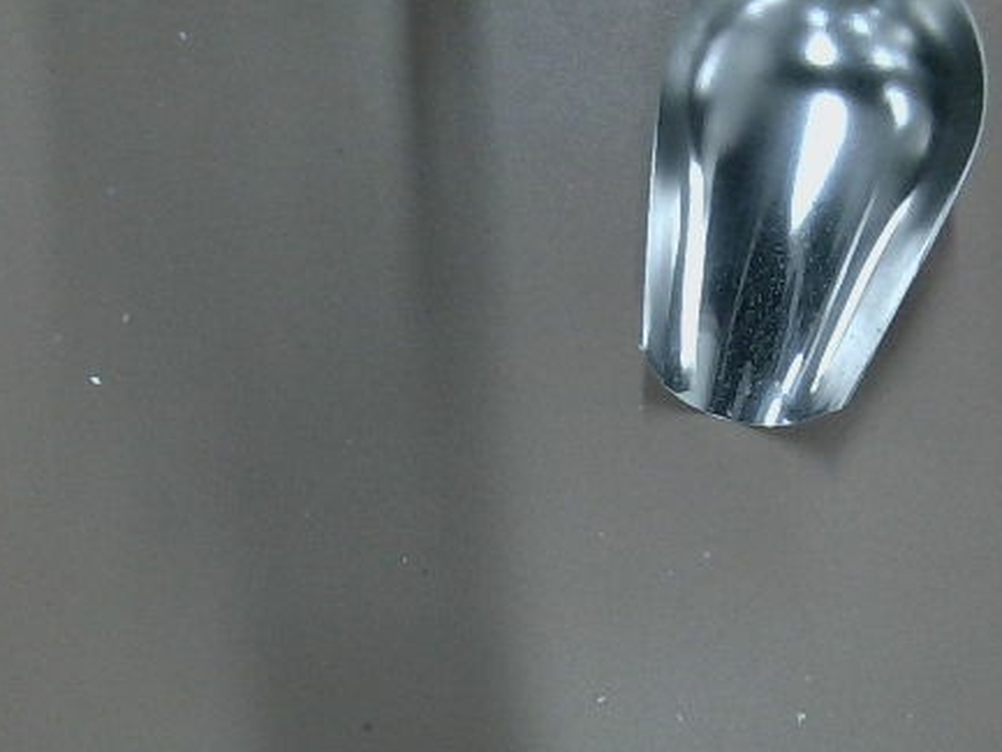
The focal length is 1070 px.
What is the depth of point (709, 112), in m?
0.33
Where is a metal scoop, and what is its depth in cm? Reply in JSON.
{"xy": [806, 183], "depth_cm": 33.2}
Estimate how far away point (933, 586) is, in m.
0.36
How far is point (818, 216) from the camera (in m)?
0.33
